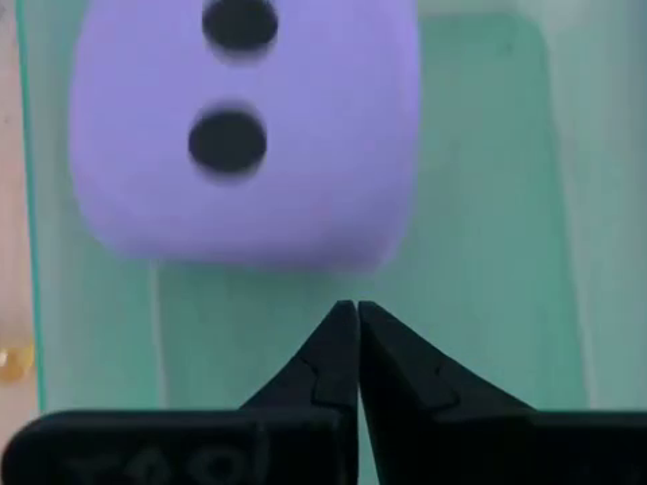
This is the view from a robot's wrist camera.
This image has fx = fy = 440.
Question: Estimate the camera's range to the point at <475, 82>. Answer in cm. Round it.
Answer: The z-distance from the camera to the point at <475, 82> is 18 cm.

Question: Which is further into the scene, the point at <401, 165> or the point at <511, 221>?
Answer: Of the two, the point at <401, 165> and the point at <511, 221>, the farther is the point at <511, 221>.

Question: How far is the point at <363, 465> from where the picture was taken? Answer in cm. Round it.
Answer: The range from the camera to the point at <363, 465> is 17 cm.

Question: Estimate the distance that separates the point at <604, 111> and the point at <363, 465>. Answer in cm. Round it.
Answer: The straight-line distance between the point at <604, 111> and the point at <363, 465> is 17 cm.

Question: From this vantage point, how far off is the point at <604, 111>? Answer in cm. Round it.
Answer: From the lens, the point at <604, 111> is about 18 cm away.

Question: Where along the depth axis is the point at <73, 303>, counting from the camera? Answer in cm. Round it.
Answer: The image puts the point at <73, 303> at a depth of 17 cm.

